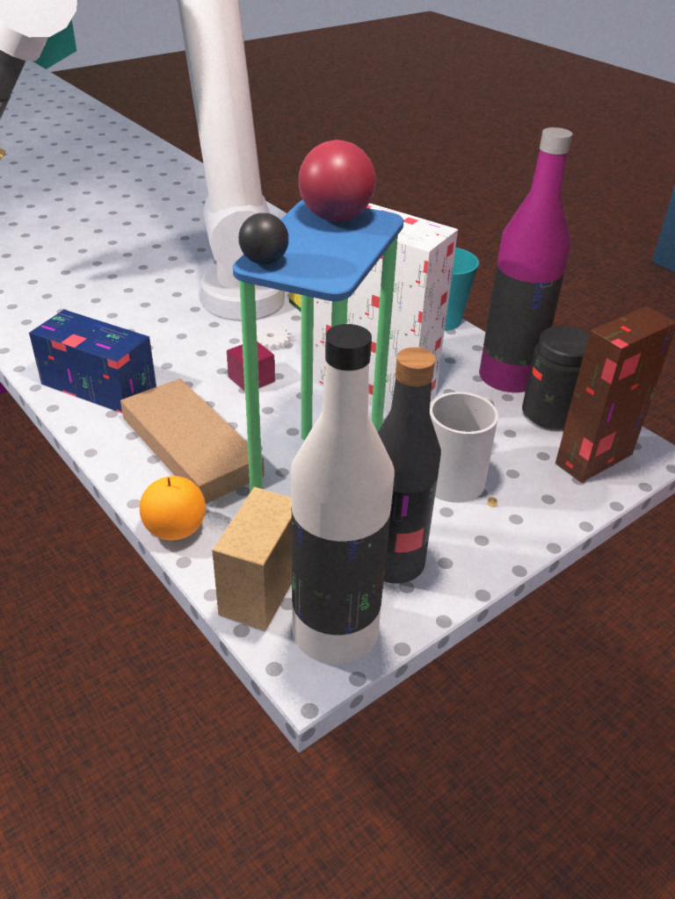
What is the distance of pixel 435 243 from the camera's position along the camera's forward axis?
82.8 centimetres

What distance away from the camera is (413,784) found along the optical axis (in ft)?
4.98

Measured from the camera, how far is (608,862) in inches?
55.84

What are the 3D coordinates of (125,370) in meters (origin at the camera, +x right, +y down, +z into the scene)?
(-0.237, -0.088, 0.921)

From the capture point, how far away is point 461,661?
5.669 ft

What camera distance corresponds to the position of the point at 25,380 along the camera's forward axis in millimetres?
995

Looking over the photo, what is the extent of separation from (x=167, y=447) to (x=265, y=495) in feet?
0.60

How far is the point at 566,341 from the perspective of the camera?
0.90 metres

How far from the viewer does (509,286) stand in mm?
925

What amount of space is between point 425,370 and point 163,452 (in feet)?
1.16

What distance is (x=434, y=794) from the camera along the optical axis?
1.50m

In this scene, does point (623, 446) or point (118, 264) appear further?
point (118, 264)

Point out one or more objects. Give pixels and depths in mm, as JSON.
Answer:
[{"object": "bottle", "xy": [528, 271], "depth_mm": 903}, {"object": "box", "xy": [92, 359], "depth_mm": 918}]

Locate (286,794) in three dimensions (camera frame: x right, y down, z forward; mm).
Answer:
(-92, 627, 1495)

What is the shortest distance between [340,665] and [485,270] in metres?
2.58

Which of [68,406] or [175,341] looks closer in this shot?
[68,406]

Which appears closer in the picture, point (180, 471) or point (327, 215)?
point (327, 215)

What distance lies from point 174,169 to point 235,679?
3.285 ft
